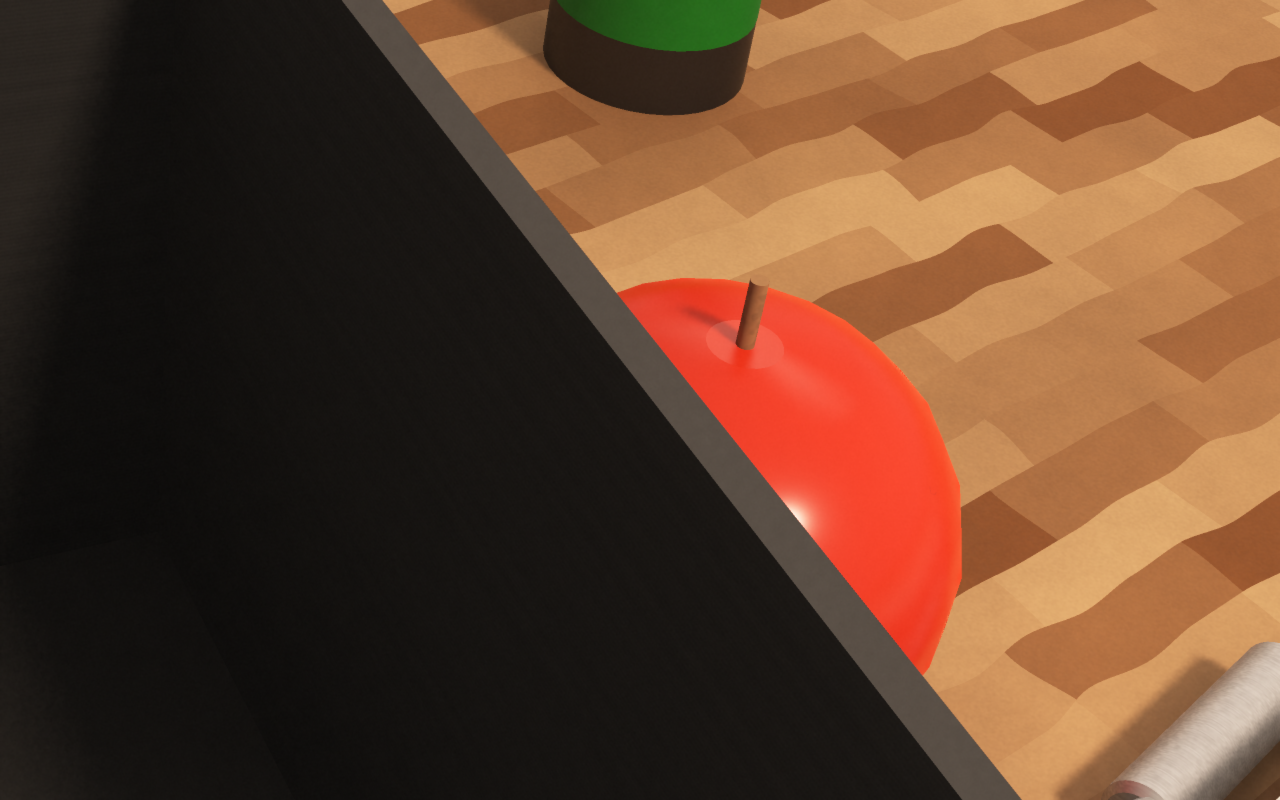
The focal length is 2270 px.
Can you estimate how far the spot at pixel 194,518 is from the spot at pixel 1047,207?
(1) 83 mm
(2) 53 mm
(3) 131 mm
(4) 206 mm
4
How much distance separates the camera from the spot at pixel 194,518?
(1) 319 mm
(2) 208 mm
1
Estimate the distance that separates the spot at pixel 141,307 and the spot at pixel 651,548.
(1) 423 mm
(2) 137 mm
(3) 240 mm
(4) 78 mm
2
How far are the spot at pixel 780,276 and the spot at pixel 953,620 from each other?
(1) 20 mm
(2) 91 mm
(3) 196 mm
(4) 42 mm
2
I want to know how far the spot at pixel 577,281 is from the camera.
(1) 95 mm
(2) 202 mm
2
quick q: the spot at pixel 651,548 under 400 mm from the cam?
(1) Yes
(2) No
1
